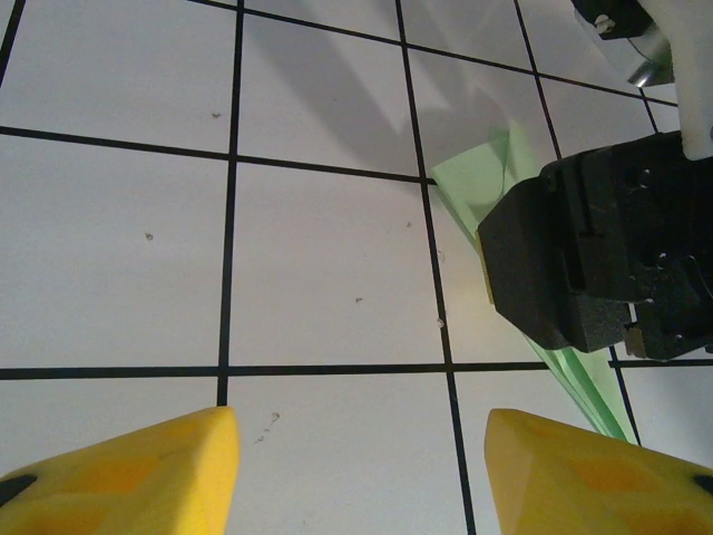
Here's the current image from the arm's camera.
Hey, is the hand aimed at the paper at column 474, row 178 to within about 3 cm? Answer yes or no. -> no
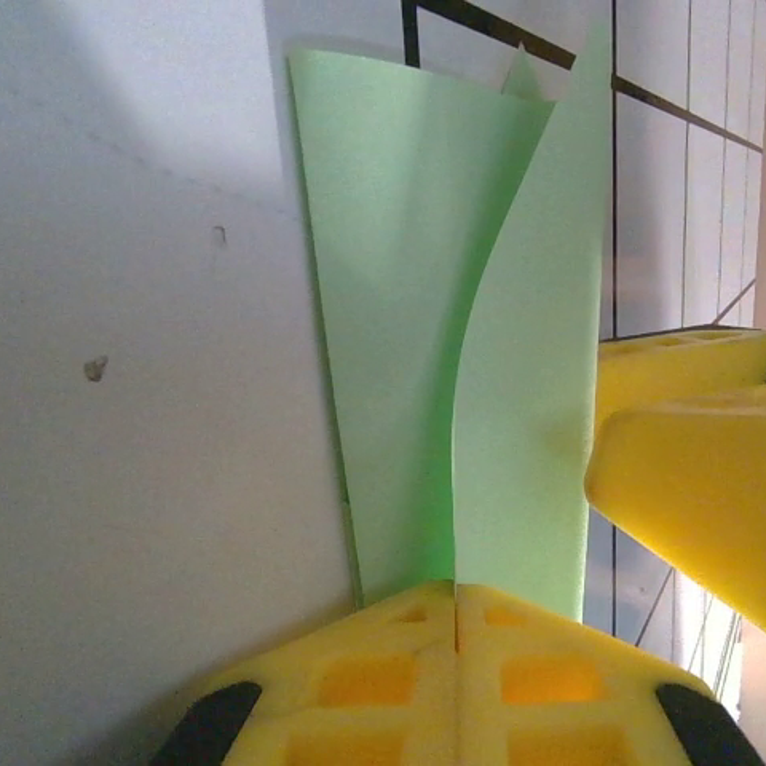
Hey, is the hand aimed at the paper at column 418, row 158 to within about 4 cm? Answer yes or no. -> no
